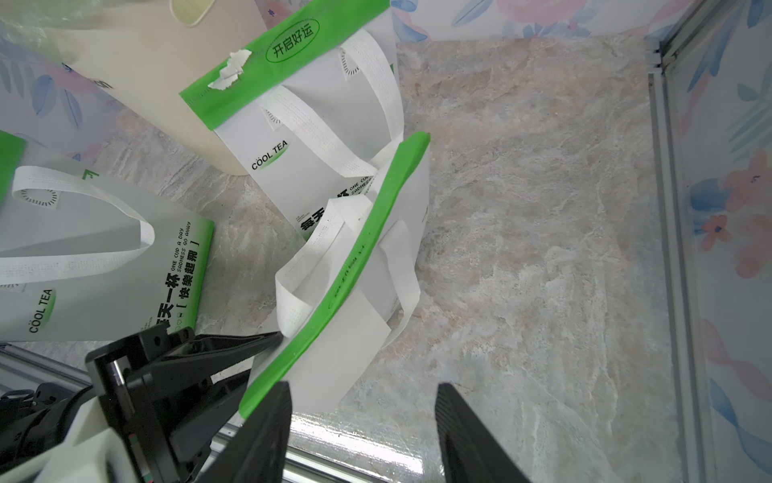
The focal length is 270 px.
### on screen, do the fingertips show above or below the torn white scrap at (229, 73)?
below

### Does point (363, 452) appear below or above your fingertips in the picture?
below

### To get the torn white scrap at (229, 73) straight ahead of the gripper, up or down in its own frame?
up

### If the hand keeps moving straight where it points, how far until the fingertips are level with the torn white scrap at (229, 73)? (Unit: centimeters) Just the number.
18.2

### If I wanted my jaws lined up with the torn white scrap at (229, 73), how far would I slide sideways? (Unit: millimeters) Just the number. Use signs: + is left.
112

